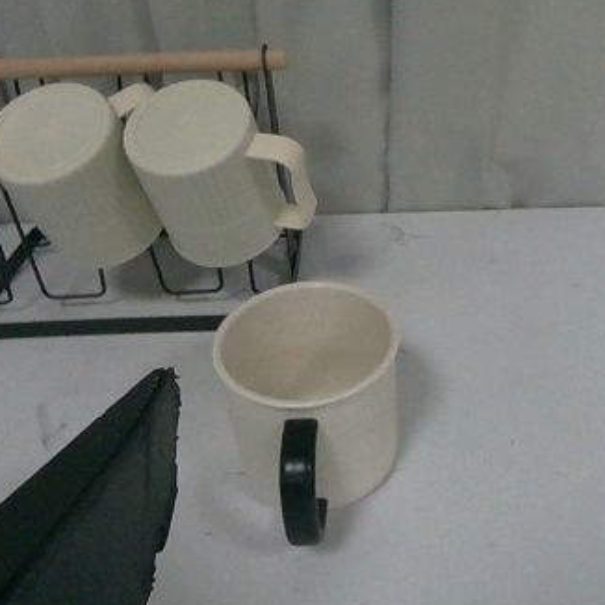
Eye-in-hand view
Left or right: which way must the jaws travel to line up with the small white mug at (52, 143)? Left
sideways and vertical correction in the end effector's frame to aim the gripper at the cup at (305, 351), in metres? Left 0.059 m, down 0.219 m
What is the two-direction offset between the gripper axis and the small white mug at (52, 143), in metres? Left 0.198 m, down 0.106 m
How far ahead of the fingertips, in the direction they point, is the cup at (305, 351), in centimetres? 25.6 cm
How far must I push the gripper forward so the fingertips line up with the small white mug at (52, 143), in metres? 0.299 m
